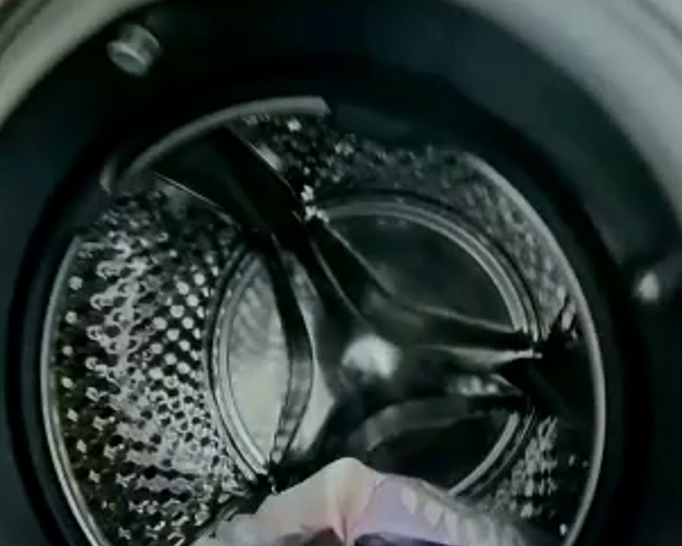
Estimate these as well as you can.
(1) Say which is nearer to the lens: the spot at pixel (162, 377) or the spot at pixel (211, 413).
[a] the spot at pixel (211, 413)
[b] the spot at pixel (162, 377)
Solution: [b]
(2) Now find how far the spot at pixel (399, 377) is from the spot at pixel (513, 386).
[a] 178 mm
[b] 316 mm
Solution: [a]
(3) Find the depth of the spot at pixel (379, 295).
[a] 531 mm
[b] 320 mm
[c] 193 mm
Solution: [a]
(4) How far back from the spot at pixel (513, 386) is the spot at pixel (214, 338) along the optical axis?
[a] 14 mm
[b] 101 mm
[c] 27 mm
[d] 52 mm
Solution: [b]
